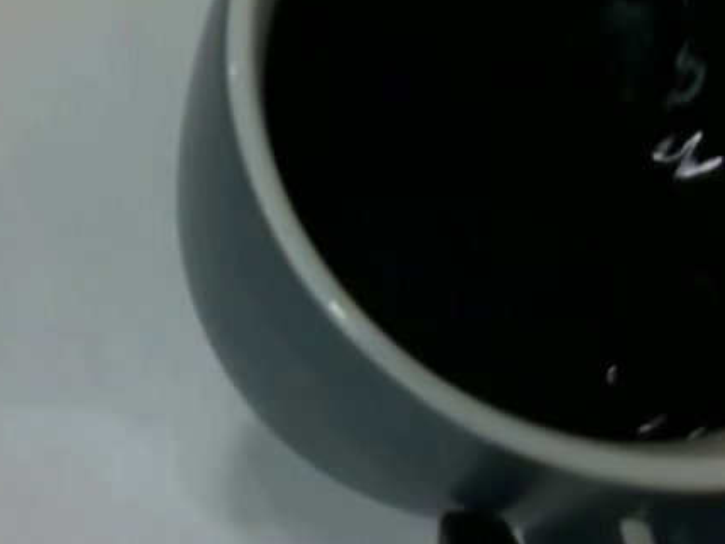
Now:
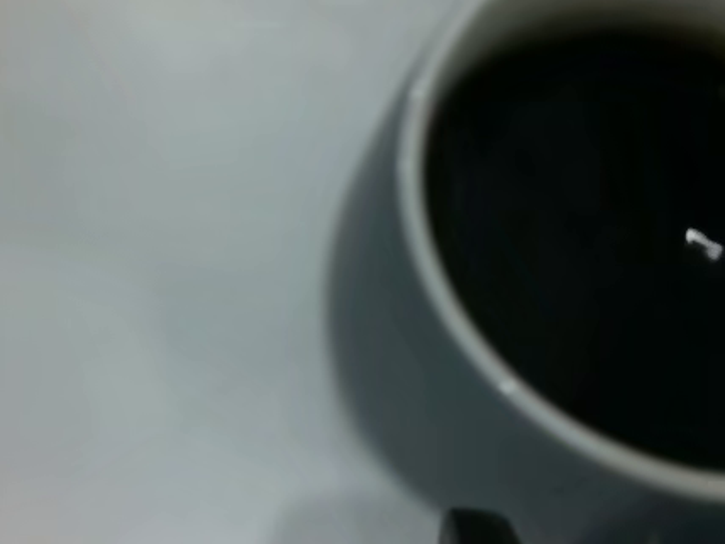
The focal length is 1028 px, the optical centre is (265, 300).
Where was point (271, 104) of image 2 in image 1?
out of view
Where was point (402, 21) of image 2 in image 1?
out of view
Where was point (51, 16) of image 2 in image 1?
out of view
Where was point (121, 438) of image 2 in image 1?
out of view
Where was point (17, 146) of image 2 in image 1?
out of view
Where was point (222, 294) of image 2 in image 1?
out of view
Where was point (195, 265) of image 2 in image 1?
out of view
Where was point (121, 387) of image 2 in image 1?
out of view
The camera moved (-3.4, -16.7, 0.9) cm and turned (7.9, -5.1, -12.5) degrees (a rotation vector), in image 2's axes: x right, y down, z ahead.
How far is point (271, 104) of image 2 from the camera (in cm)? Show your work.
In image 1: out of view, so can't triangulate
Estimated depth ≈ 24.6 cm
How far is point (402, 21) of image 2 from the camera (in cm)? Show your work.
In image 1: out of view, so can't triangulate
Estimated depth ≈ 25.2 cm
